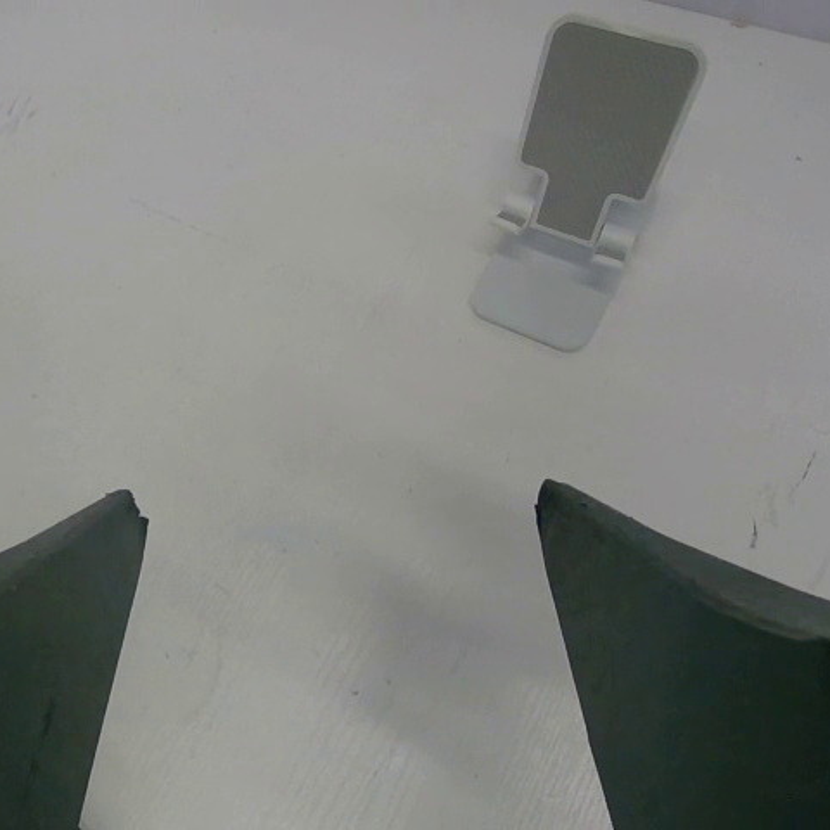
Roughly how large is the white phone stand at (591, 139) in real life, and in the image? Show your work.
Physical span ≈ 14.3 cm
Edges: (515, 331), (633, 34)
Span in the image = sqrt((633 - 515)^2 + (331 - 34)^2) = 320 px
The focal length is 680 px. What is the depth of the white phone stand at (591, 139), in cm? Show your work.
Distance = focal length * physical span / span in the image = 680 * 14.3 / 320 = 30.4 cm
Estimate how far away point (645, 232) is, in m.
0.37
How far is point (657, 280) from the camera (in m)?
0.36
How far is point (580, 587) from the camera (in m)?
0.12
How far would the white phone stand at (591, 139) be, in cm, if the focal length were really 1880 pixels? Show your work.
Distance = focal length * physical span / span in the image = 1880 * 14.3 / 320 = 84.0 cm
